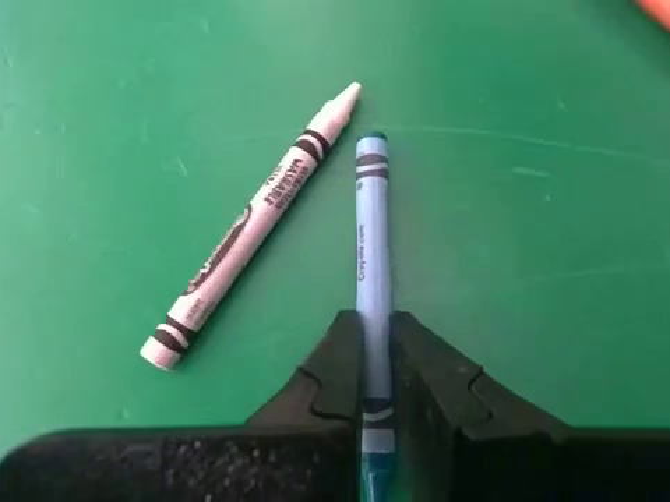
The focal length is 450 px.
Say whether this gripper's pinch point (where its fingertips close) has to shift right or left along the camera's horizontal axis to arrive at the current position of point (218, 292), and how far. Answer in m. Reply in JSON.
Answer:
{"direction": "left", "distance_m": 0.038}

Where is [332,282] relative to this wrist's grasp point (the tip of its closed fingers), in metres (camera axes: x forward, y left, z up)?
(-0.002, 0.011, 0.013)

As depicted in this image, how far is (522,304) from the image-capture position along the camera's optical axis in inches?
4.04

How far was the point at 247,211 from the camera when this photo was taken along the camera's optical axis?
10.8 centimetres

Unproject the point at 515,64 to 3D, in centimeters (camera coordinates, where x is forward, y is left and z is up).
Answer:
(12.0, -4.8, 5.0)

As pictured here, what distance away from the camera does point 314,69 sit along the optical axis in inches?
4.94

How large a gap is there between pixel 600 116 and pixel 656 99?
0.049 feet

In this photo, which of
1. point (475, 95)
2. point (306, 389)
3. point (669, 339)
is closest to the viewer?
point (306, 389)

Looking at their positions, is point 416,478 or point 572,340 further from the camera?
point 572,340

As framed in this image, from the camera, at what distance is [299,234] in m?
0.110

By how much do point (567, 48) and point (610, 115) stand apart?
2.2 centimetres

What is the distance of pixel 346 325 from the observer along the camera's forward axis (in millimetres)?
95

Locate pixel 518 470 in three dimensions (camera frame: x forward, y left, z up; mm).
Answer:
(43, -18, -21)

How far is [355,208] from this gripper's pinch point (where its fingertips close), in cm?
3.1

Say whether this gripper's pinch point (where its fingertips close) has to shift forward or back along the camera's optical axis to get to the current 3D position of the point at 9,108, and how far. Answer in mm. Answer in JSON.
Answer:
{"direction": "forward", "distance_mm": 22}

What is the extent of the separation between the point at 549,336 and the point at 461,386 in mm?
43

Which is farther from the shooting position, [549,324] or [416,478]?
[549,324]

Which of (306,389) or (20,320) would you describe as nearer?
(306,389)

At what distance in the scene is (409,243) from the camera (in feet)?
0.358

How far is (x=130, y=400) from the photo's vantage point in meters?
0.104

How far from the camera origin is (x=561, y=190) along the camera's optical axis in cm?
11.0

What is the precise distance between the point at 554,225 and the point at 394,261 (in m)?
0.039

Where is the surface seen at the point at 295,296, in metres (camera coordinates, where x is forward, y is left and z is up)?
(0.107, 0.009, -0.011)

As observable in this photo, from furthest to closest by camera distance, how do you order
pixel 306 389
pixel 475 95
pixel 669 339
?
pixel 475 95 → pixel 669 339 → pixel 306 389

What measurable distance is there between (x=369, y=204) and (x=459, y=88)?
0.042 meters

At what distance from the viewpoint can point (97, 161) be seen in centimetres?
12.3

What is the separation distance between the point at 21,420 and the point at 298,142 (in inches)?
3.65
